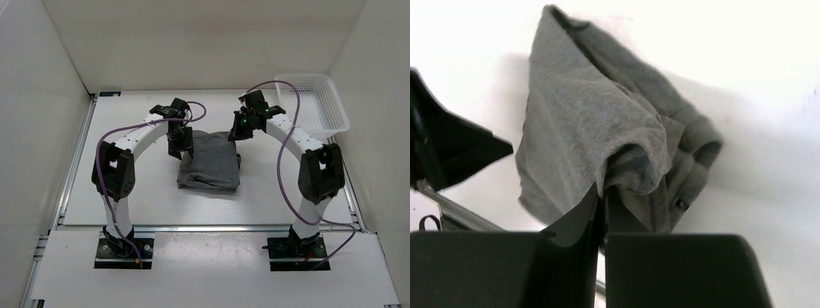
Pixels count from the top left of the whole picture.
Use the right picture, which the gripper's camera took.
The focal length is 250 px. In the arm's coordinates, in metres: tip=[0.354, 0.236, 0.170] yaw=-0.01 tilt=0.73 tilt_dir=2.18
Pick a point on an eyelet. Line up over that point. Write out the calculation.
Eyelet: at (682, 204)
Spot straight below the gripper: (674, 134)
Offset right in the picture ≈ 0.024 m
Offset up in the picture ≈ -0.066 m
Picture right, in the arm's axes = (cos(yaw), sin(yaw)) = (cos(-0.01), sin(-0.01)) = (1.000, -0.010)
Picture up, in the arm's axes = (-sin(yaw), cos(yaw)) = (0.010, 1.000)
Move = offset right · picture right + offset up · picture up = 0.024 · (1.000, -0.010) + (-0.066) · (0.010, 1.000) = (0.023, -0.066) m
Target = tip + move = (0.354, 0.236) + (0.023, -0.066) = (0.377, 0.170) m
Length of the move = √(0.023² + (-0.066)²) = 0.070 m
Lined up to begin with (within 0.02 m)? 0.070 ≥ 0.02, so no
